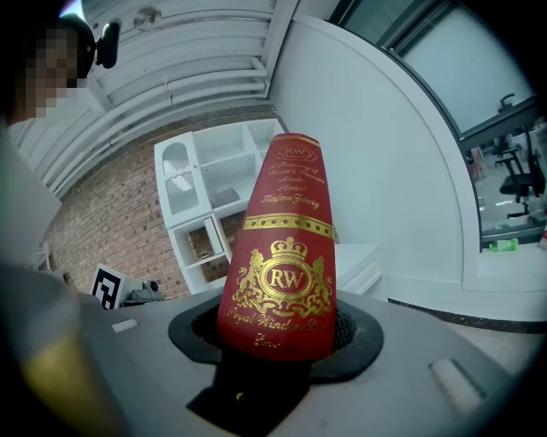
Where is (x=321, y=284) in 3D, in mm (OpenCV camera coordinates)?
(28, 37, 69)

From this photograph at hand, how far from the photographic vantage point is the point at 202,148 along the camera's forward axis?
94.6 cm

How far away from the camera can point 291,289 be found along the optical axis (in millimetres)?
63

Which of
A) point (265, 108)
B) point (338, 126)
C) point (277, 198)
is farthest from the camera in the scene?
point (265, 108)

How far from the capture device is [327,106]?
79.2 centimetres

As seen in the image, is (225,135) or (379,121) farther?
(225,135)

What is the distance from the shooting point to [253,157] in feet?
2.981

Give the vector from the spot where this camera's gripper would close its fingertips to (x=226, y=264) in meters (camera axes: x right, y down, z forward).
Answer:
(-0.390, 0.303, 0.889)

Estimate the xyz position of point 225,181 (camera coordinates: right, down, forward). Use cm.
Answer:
(-41.4, -33.2, 102.2)

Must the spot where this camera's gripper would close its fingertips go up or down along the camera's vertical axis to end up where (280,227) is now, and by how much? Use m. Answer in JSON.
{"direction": "up", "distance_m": 0.049}

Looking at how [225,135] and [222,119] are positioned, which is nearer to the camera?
[225,135]

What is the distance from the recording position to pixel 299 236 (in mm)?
76

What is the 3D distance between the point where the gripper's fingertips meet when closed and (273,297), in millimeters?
47

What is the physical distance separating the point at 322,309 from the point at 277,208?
68 millimetres

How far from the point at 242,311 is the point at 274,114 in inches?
75.63

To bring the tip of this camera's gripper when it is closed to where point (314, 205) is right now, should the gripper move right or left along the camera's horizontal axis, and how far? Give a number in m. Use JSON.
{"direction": "right", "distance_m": 0.035}

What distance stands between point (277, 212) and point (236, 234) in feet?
3.373

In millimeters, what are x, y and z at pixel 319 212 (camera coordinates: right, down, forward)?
(32, -6, 90)

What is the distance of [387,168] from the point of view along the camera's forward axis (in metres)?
0.620

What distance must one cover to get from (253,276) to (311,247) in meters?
0.037

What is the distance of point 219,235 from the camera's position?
72.7cm

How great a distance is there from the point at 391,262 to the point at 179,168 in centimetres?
167.3

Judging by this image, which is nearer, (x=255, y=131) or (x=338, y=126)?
(x=338, y=126)

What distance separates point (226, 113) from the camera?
1214mm

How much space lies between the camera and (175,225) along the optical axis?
0.660 meters

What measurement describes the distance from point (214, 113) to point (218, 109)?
93mm

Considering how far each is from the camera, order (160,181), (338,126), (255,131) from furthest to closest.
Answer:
1. (255,131)
2. (338,126)
3. (160,181)
